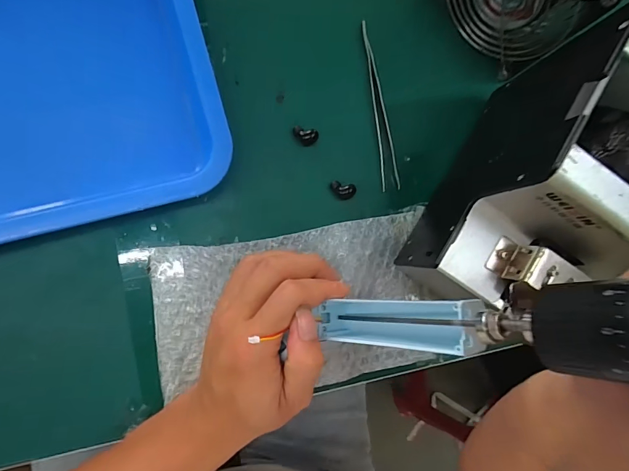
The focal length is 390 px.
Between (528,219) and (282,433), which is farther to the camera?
(282,433)

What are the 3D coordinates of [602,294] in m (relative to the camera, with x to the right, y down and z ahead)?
(0.095, 0.020, 0.127)

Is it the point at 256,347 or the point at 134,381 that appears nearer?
the point at 256,347

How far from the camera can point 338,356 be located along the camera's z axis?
305 millimetres

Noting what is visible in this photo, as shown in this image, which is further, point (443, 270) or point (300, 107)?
point (300, 107)

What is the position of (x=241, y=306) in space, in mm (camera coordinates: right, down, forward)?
(-43, 42, 230)

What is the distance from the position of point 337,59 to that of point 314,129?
6.6 centimetres

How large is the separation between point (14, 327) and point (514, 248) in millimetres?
346

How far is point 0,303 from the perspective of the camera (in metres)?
0.27

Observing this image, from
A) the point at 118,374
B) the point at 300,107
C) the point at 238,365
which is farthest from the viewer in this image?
the point at 300,107

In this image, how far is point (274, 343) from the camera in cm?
22.7

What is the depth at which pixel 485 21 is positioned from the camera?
0.33m

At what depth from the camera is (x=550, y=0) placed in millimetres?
278

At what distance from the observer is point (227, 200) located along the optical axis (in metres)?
0.30

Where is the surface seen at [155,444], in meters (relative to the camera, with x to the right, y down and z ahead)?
(-0.102, 0.134, 0.249)

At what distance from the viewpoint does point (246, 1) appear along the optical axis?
32.0 centimetres

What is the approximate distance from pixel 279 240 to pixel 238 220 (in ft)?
0.12

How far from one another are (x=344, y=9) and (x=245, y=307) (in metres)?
0.27

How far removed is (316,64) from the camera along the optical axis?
1.068 ft

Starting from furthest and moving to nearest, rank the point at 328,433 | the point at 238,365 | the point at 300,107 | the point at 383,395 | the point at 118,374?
1. the point at 383,395
2. the point at 328,433
3. the point at 300,107
4. the point at 118,374
5. the point at 238,365

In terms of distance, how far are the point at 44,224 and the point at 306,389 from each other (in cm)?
20.6

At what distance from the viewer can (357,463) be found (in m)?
0.47
